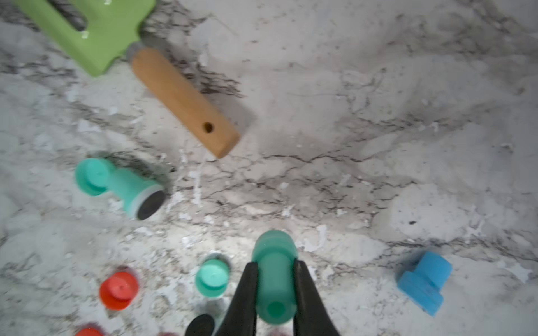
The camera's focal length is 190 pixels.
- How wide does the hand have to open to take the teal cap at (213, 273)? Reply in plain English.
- To fit around the teal cap at (213, 273), the fingers should spread 0.026 meters.
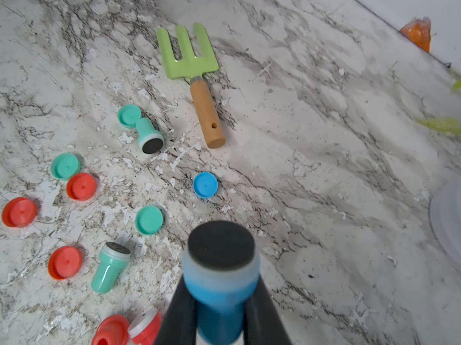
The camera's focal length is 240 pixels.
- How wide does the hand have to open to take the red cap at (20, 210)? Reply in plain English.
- To fit around the red cap at (20, 210), the fingers should spread 0.031 meters.
